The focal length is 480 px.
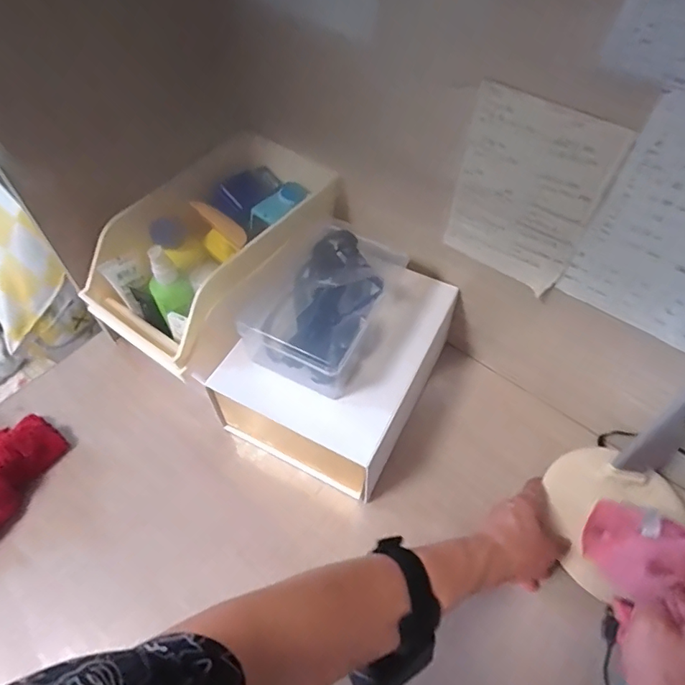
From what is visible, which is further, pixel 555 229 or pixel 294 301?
pixel 294 301

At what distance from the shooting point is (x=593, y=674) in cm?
43.0

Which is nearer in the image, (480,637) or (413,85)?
(480,637)

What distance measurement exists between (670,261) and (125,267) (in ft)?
1.67

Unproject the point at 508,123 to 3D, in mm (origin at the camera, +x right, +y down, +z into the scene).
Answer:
(136, -180, 391)

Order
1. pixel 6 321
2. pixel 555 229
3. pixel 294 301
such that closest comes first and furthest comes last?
pixel 555 229, pixel 294 301, pixel 6 321

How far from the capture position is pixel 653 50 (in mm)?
298

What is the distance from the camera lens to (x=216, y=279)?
0.47 meters

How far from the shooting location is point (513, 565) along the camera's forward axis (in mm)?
392

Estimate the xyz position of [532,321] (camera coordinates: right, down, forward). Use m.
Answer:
(0.238, -0.027, 0.598)

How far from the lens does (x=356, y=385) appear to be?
0.48 m

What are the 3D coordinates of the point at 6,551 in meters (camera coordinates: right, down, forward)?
(-0.342, 0.212, 0.486)

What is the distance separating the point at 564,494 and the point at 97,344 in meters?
0.58

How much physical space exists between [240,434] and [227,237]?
0.23 meters

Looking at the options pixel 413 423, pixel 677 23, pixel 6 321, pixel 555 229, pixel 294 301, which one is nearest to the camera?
pixel 677 23

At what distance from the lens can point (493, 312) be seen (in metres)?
0.60

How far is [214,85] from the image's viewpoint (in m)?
0.64

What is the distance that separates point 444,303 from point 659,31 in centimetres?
30.0

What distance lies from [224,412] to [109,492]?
0.15 m

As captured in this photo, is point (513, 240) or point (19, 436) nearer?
point (513, 240)

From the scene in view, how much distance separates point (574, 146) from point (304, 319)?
0.29 m

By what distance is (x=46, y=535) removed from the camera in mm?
502

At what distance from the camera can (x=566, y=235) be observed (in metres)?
0.42
